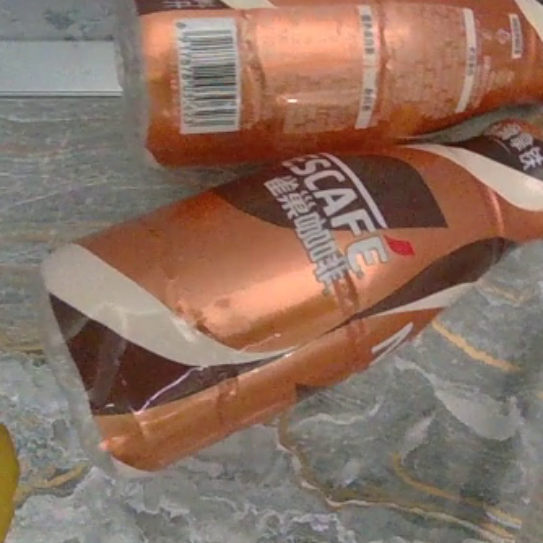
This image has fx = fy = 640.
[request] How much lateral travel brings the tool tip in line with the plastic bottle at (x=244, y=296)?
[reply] Left 0.7 inches.
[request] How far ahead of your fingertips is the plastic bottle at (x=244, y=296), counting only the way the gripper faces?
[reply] 1.8 inches.
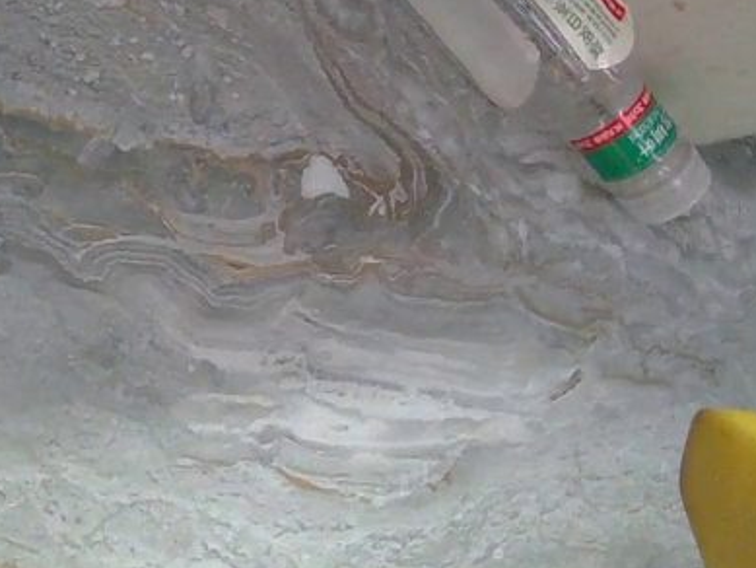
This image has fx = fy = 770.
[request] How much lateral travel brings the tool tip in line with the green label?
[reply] Right 5.5 inches.
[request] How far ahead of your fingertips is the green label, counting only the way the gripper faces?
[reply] 9.3 inches.
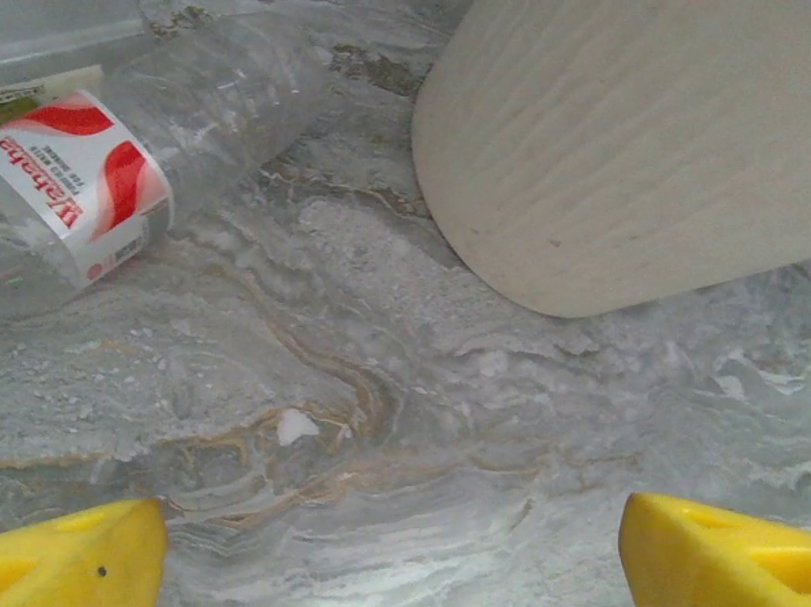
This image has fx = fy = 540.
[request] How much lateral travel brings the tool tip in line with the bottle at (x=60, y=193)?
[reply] Left 4.8 inches.
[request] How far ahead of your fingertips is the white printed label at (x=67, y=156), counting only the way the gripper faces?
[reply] 5.5 inches.
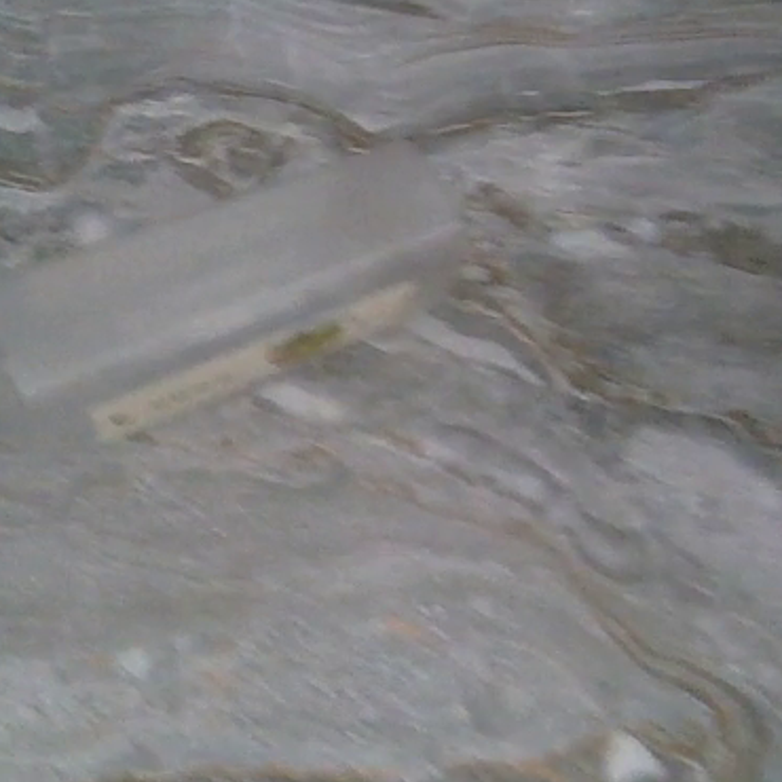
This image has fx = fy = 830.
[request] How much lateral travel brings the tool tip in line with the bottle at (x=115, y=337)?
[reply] Left 3.3 inches.
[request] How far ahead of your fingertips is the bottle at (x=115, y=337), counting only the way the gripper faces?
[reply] 7.1 inches.
